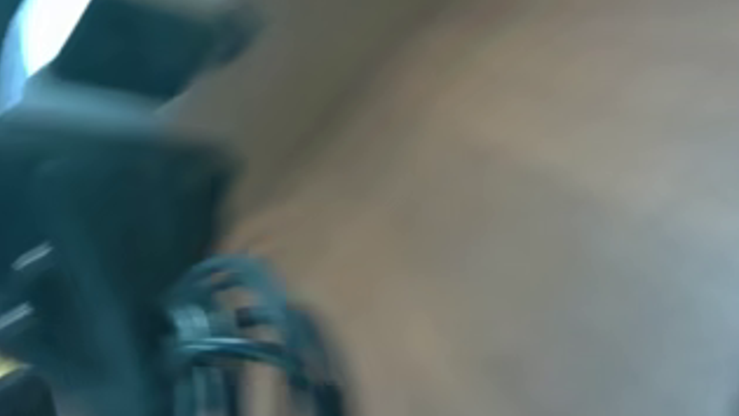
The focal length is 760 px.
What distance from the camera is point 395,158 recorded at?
28.57 inches

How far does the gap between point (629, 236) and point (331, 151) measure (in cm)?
54.1

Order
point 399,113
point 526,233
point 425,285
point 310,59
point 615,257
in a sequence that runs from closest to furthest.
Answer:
point 615,257
point 526,233
point 425,285
point 399,113
point 310,59

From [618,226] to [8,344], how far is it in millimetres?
299

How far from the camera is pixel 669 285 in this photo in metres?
0.352

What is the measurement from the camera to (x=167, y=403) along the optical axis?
20.2cm

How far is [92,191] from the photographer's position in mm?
218

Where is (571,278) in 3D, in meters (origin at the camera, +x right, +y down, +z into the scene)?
(0.110, 0.038, 0.412)

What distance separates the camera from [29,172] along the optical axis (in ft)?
0.706

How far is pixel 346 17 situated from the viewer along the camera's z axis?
973mm

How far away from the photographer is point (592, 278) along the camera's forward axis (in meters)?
0.398

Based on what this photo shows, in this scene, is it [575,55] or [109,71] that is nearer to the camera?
[109,71]

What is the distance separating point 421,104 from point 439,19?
0.177 meters

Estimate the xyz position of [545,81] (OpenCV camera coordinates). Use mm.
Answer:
(138, -98, 578)

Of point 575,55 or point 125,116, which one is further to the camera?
point 575,55

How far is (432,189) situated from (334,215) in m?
0.163

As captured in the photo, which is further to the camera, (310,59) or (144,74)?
(310,59)

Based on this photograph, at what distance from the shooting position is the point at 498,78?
650 millimetres

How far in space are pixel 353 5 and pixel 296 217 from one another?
0.303 m

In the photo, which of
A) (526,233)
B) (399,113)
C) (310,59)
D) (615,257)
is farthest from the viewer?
(310,59)

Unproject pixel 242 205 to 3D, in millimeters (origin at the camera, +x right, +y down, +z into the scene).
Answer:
(-163, -5, 1017)

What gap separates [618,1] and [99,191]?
464 mm

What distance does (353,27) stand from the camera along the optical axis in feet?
3.210
